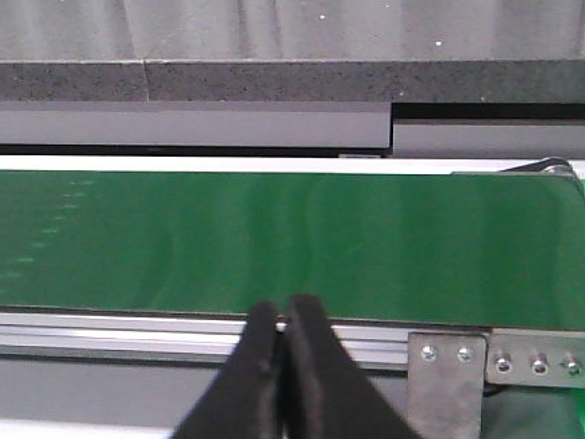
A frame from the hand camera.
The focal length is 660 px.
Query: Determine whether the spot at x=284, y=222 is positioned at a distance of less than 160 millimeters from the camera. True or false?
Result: false
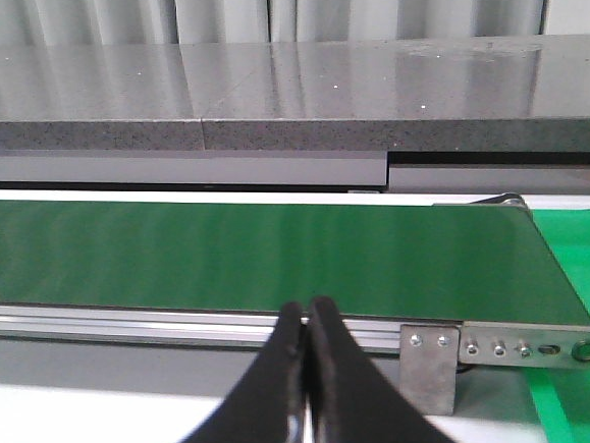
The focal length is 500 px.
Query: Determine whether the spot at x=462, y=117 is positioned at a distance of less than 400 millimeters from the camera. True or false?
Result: false
